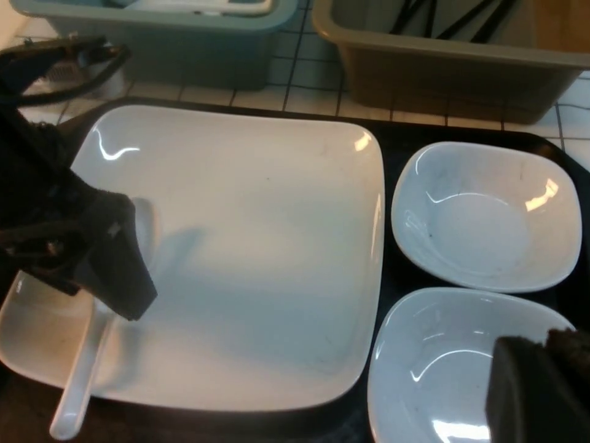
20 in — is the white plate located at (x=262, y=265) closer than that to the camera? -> Yep.
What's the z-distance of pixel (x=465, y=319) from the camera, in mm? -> Somewhere near 363 mm.
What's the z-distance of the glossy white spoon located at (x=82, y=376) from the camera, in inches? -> 14.1 in.
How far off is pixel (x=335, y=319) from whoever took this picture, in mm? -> It's 378 mm away.
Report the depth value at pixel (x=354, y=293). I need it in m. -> Roughly 0.390 m from the viewpoint.
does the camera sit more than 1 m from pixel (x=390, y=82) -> Nope.
